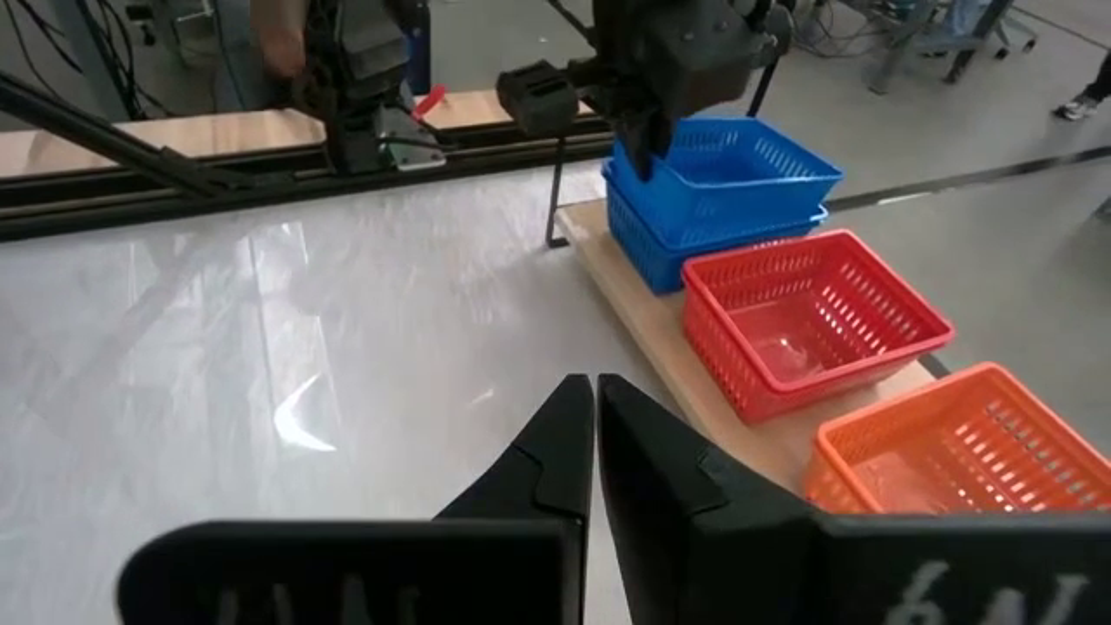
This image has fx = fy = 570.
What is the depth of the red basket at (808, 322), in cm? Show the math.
Actual size ~ 16.0 cm
Edge pixels: (697, 350), (902, 279)
Size in pixels = sqrt((902 - 697)**2 + (350 - 279)**2) = 217 px
Depth = focal length * actual size / size in pixels = 570 * 16.0 / 217 = 42.0 cm
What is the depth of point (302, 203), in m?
0.551
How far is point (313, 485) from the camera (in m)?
0.362
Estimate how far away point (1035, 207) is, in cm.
234.9
